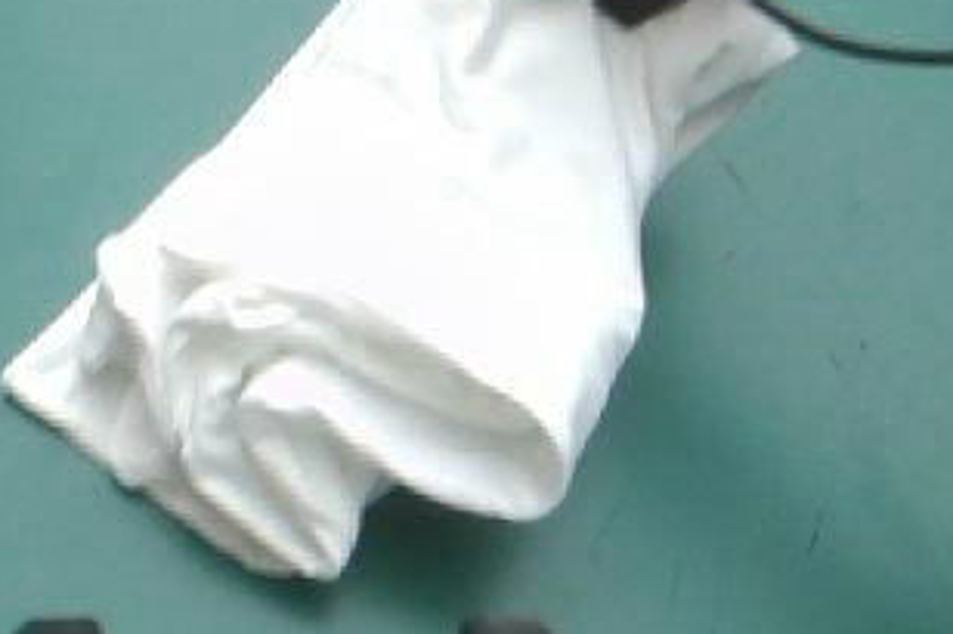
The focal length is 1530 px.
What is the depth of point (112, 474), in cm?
49.8
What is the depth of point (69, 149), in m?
0.563
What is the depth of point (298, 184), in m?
0.466
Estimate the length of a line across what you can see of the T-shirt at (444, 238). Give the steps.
Real size ≈ 20.7 cm
Endpoints: (197, 531), (623, 28)
Apparent size = √((623 - 197)² + (531 - 28)²) = 659 px
